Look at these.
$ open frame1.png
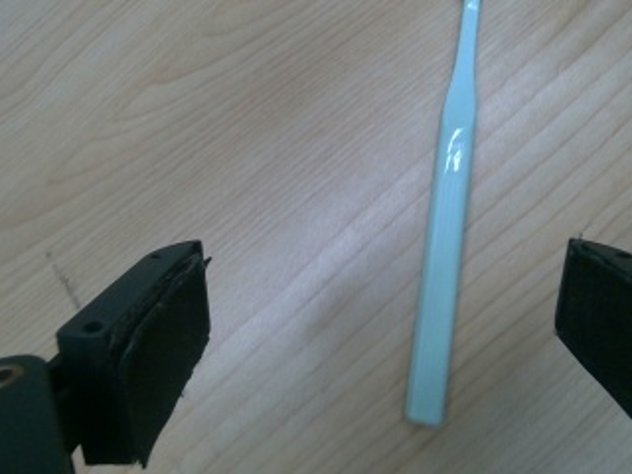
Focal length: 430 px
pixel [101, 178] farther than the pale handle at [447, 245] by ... 0.040 m
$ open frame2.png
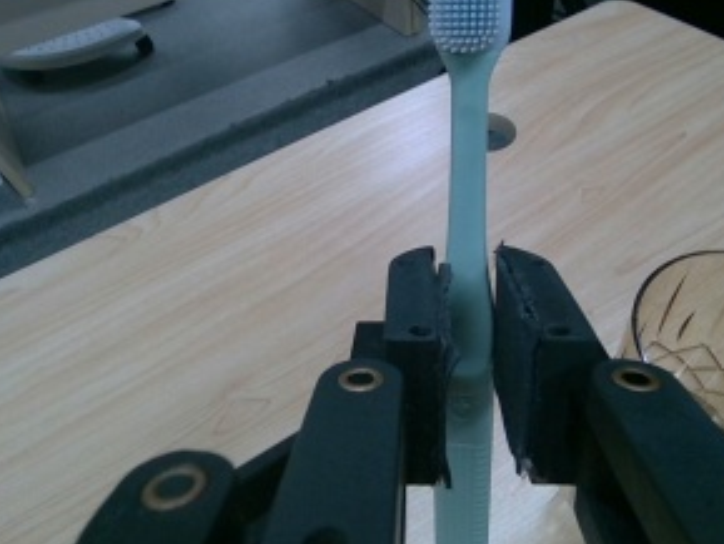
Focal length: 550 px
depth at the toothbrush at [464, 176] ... 0.097 m
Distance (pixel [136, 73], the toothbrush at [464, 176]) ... 1.846 m
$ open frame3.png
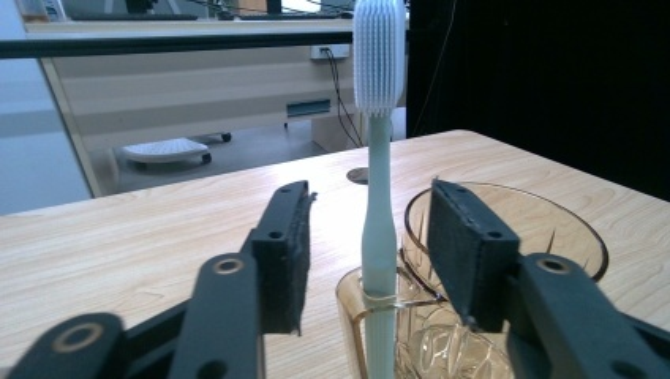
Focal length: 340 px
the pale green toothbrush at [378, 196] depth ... 0.107 m
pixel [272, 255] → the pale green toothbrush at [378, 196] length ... 0.045 m
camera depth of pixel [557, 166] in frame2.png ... 0.375 m
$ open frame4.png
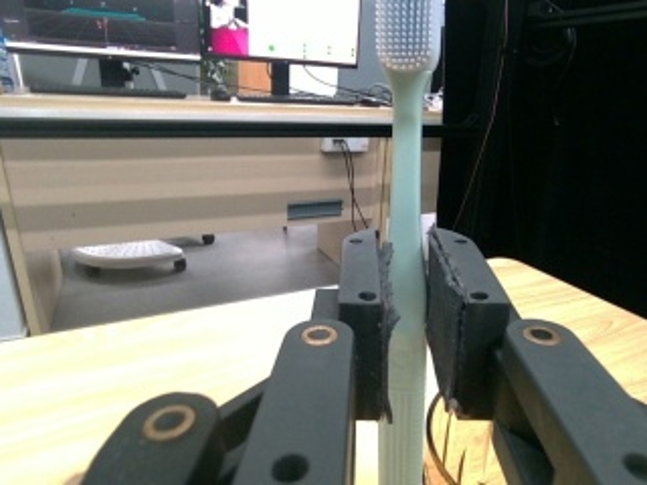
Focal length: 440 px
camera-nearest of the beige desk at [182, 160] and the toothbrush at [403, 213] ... the toothbrush
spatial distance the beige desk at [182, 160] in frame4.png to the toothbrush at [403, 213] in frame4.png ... 1.338 m
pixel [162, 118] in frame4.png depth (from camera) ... 1.049 m
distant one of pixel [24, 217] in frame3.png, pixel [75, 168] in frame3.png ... pixel [75, 168] in frame3.png
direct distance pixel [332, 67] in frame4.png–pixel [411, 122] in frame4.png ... 1.772 m
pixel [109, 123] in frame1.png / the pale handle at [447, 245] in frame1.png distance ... 0.150 m
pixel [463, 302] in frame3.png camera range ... 0.079 m
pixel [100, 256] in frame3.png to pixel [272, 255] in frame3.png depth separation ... 0.207 m
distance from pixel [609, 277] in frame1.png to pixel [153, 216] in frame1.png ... 0.159 m
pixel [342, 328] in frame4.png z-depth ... 0.073 m
